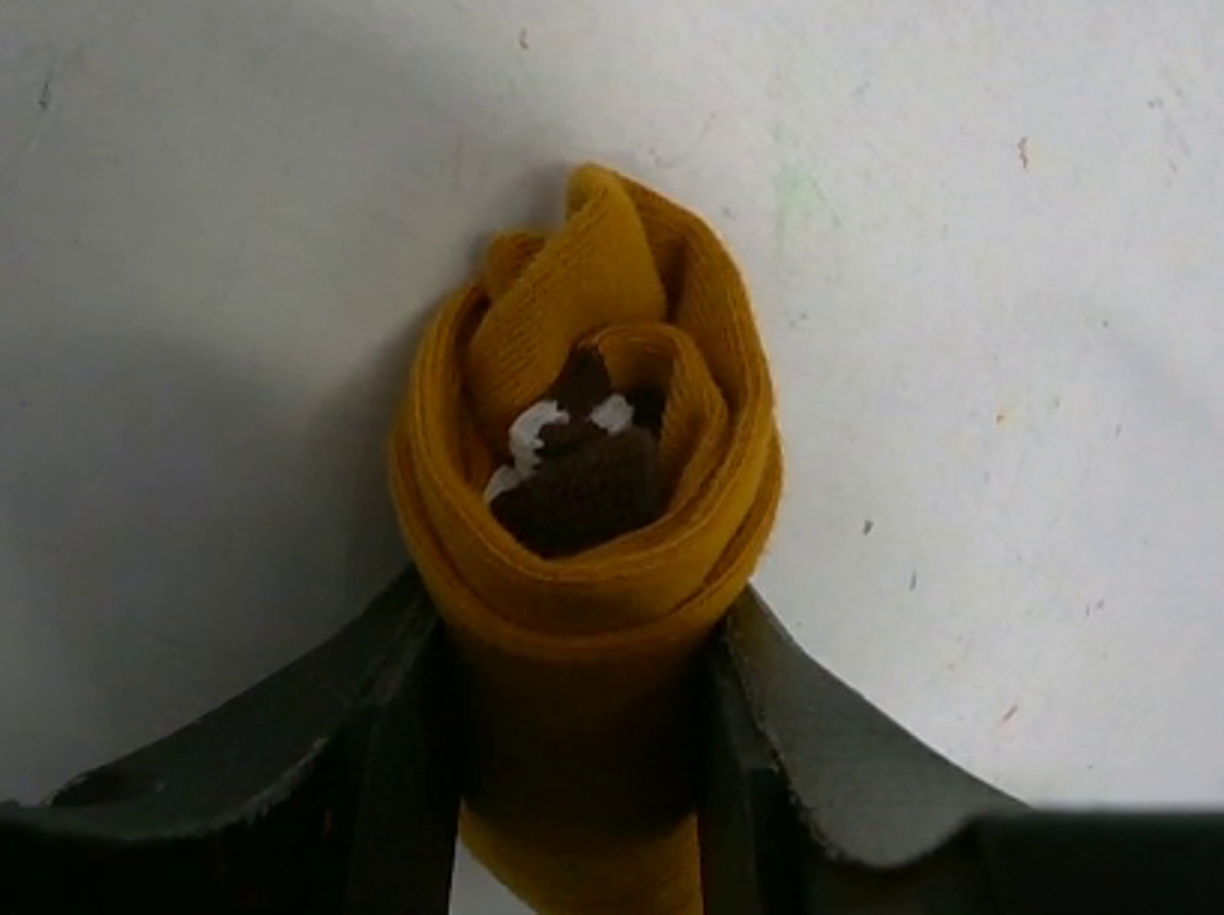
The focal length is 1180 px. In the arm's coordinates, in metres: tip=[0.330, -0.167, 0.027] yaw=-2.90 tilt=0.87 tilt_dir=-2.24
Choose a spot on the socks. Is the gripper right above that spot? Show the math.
Socks: at (582, 503)
Spot straight below the gripper: (501, 528)
Gap right in the image ~ -0.007 m (as if seen from straight overhead; perspective puts the point's pixel right of the landing spot)
Gap up in the image ~ 0.015 m
Image right, in the arm's axes = (cos(yaw), sin(yaw)) = (cos(-2.90), sin(-2.90)) = (-0.971, -0.239)
Image up, in the arm's axes = (-sin(yaw), cos(yaw)) = (0.239, -0.971)
Move = gap right * image right + gap up * image up = -0.007 * (-0.971, -0.239) + 0.015 * (0.239, -0.971) = (0.010, -0.013) m
Goal = tip + move = (0.330, -0.167) + (0.010, -0.013) = (0.340, -0.180) m
Length of the move = sqrt(0.010**2 + (-0.013)**2) = 0.016 m
Lined up (within 0.02 m)? 0.016 < 0.02, so yes
